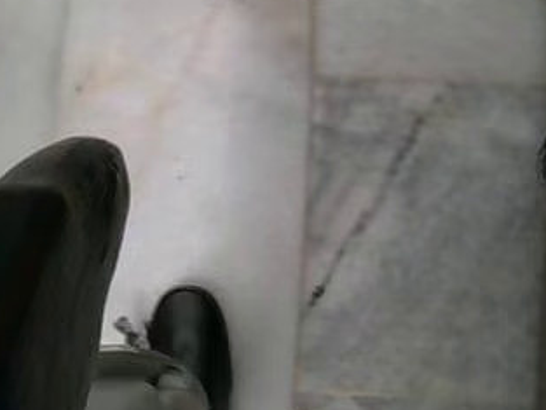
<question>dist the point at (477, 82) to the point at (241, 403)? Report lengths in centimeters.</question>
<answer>About 35.3 cm.</answer>
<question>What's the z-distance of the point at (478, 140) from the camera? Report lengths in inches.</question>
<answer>About 24.7 in.</answer>
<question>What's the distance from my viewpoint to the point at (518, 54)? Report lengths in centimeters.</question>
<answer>About 62.3 cm.</answer>
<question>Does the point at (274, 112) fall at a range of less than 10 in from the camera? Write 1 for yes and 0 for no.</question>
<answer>0</answer>
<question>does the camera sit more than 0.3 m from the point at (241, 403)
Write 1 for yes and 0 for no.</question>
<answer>1</answer>
